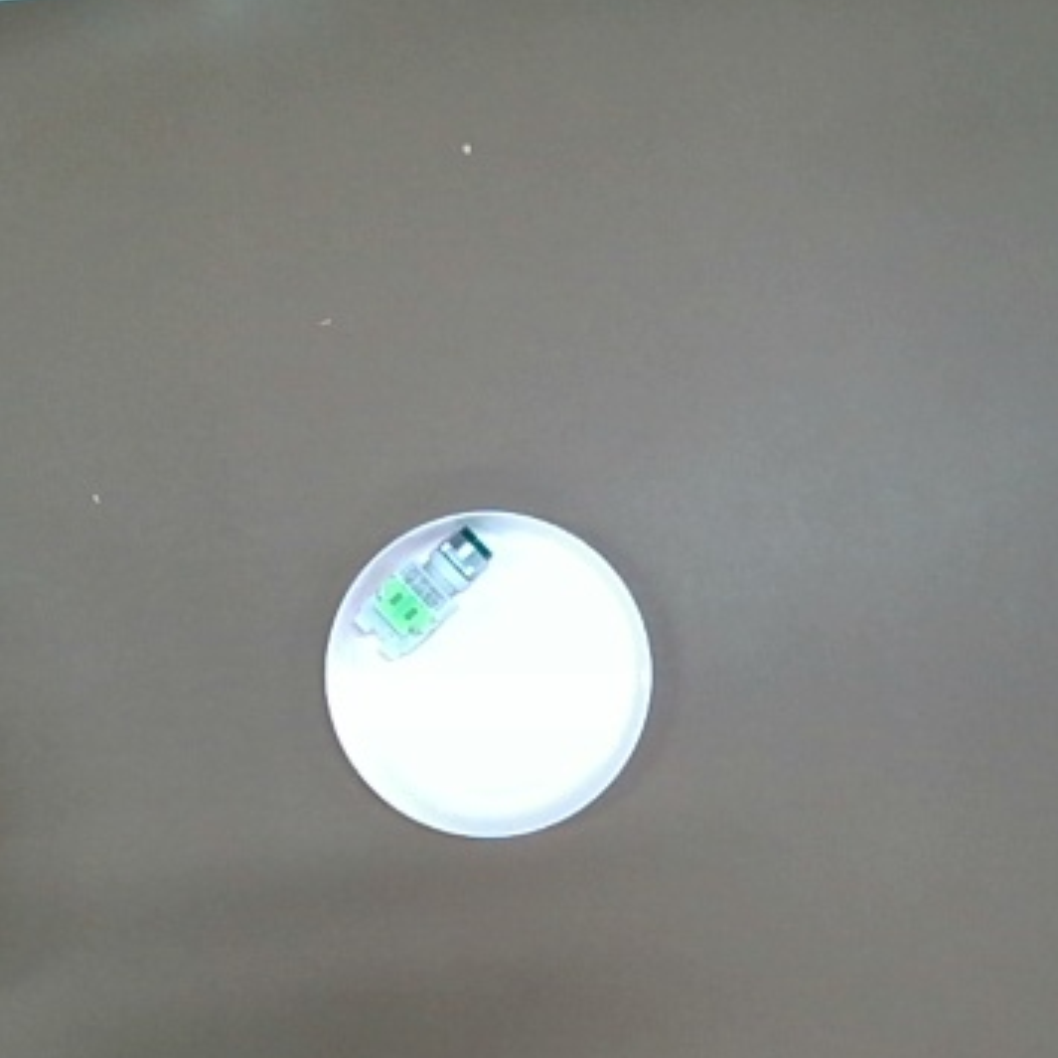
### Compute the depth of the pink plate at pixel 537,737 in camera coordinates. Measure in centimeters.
66.8 centimeters or so.

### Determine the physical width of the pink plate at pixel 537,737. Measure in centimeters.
My estimate is 18.5 centimeters.

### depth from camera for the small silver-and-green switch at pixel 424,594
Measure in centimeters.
It's roughly 64.3 centimeters from the lens.

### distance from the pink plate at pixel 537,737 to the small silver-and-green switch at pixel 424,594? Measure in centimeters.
About 10.4 centimeters.

